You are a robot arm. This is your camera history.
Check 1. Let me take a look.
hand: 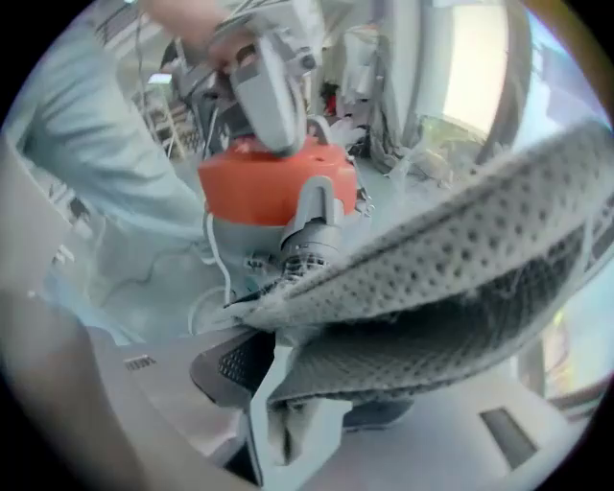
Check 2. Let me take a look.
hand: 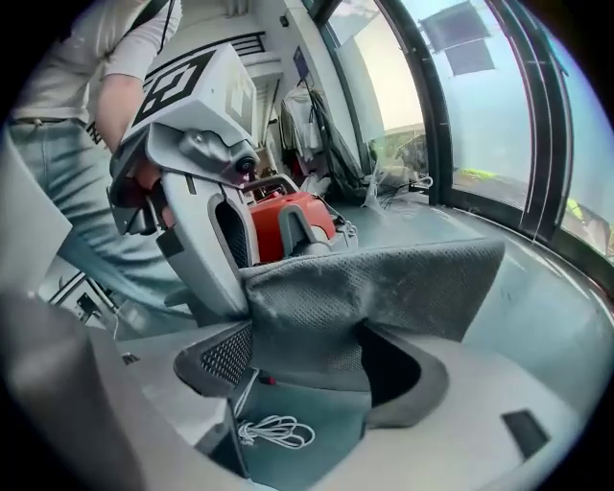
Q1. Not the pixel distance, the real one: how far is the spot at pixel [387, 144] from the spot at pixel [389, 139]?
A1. 64 millimeters

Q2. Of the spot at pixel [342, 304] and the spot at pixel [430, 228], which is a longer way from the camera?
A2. the spot at pixel [430, 228]

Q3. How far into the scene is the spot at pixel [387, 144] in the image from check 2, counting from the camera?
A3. 1183 millimeters

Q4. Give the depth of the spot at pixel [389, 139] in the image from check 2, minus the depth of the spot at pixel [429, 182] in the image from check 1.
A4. 210 millimeters

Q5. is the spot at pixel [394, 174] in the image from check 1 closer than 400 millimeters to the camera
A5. nope

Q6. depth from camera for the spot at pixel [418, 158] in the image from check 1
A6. 849 millimeters

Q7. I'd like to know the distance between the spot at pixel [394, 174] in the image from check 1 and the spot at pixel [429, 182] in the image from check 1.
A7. 314 millimeters

